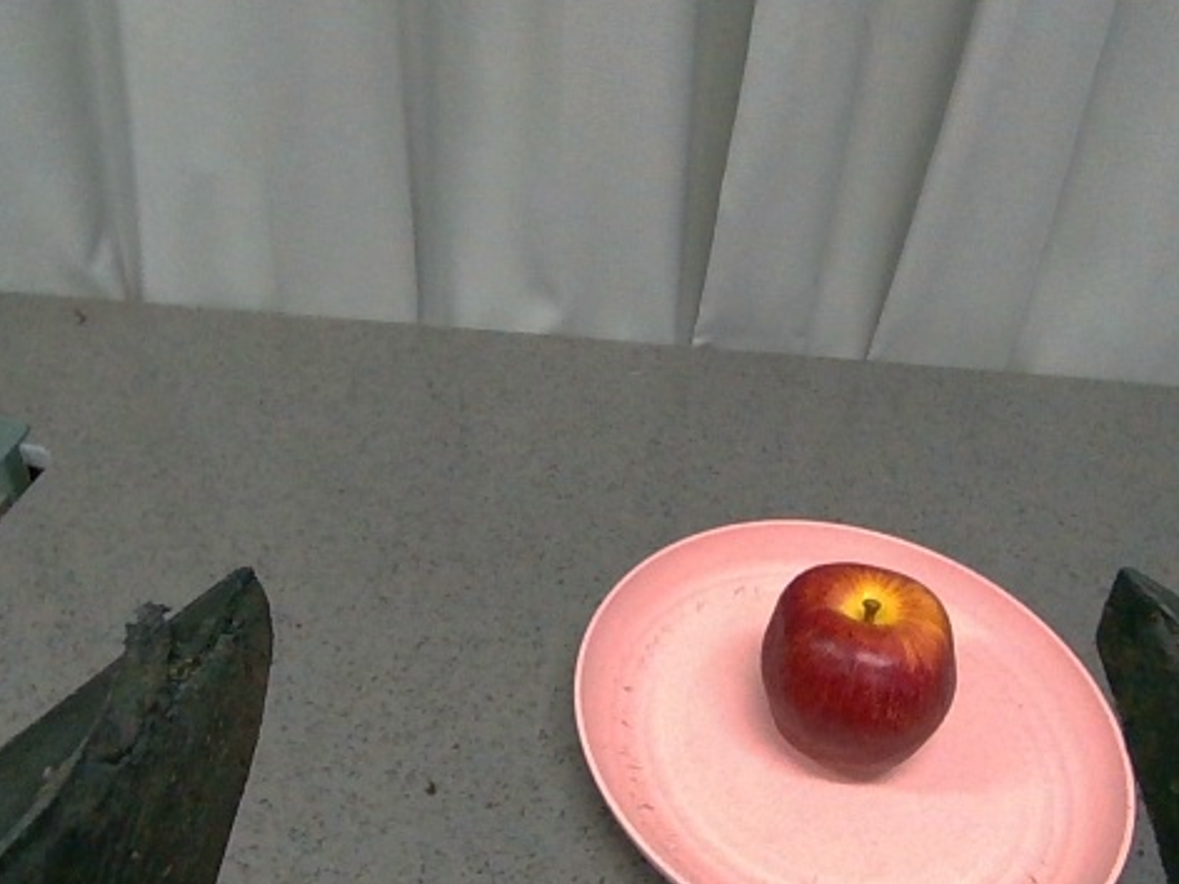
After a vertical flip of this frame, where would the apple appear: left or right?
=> right
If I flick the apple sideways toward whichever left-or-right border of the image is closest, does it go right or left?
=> right
